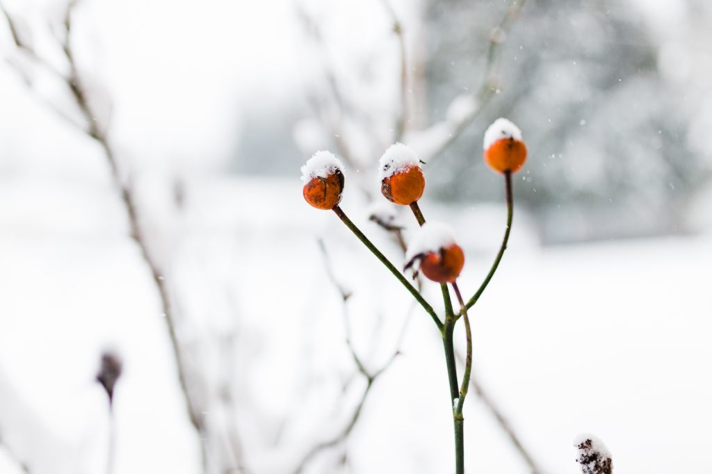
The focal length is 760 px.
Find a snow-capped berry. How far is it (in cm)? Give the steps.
Position in the image: (401, 175)
Opposite edges: (395, 143), (407, 205)
Span in the image = sqrt((407 - 395)^2 + (205 - 143)^2) = 63 px
Physical span: about 1.5 cm
Depth = focal length * physical span / span in the image = 760 * 1.5 / 63 = 18.1 cm
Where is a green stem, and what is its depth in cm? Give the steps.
Position in the image: (447, 324)
Opposite edges: (416, 201), (454, 400)
Span in the image = sqrt((454 - 416)^2 + (400 - 201)^2) = 203 px
Physical span: about 4.7 cm
Depth = focal length * physical span / span in the image = 760 * 4.7 / 203 = 17.6 cm
